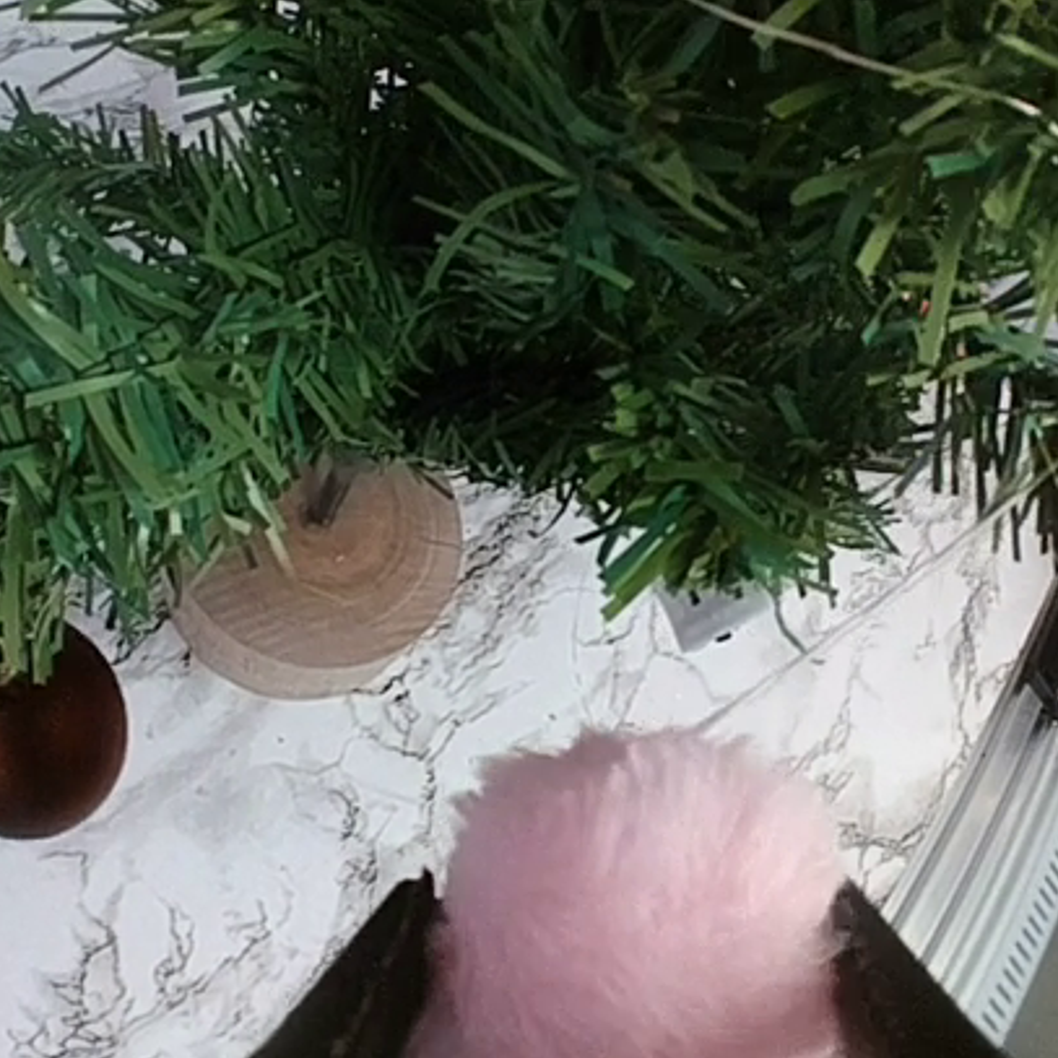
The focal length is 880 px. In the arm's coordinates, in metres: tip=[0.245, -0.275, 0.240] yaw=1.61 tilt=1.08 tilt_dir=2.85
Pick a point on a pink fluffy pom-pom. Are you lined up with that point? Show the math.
Pink fluffy pom-pom: pixel (586, 960)
Spot straight below the gripper: (625, 920)
Error right in the image ≈ -0.015 m
Error up in the image ≈ -0.005 m
Image right, in the arm's axes = (cos(yaw), sin(yaw)) = (cos(1.61), sin(1.61)) = (-0.039, 0.999)
Image up, in the arm's axes = (-sin(yaw), cos(yaw)) = (-0.999, -0.039)
Move = error right × image right + error up × image up = -0.015 × (-0.039, 0.999) + (-0.005) × (-0.999, -0.039) = (0.006, -0.015) m
New position = tip + move = (0.245, -0.275) + (0.006, -0.015) = (0.251, -0.290) m
Distance to move = √(0.006² + (-0.015)²) = 0.016 m
Lined up (within 0.02 m)? 0.016 < 0.02, so yes
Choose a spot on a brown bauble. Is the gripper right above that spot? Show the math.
Brown bauble: pixel (19, 757)
Spot straight below the gripper: (625, 920)
Error right in the image ≈ -0.080 m
Error up in the image ≈ 0.019 m
Image right, in the arm's axes = (cos(yaw), sin(yaw)) = (cos(1.61), sin(1.61)) = (-0.039, 0.999)
Image up, in the arm's axes = (-sin(yaw), cos(yaw)) = (-0.999, -0.039)
Move = error right × image right + error up × image up = -0.080 × (-0.039, 0.999) + 0.019 × (-0.999, -0.039) = (-0.016, -0.081) m
New position = tip + move = (0.245, -0.275) + (-0.016, -0.081) = (0.229, -0.356) m
Distance to move = √((-0.016)² + (-0.081)²) = 0.083 m
Lined up (within 0.02 m)? 0.083 ≥ 0.02, so no
